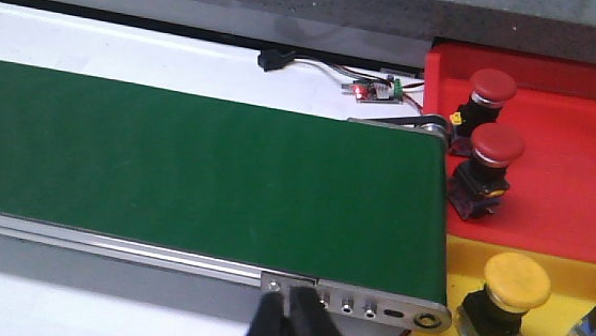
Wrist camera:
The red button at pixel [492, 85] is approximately 3.7 cm in width.
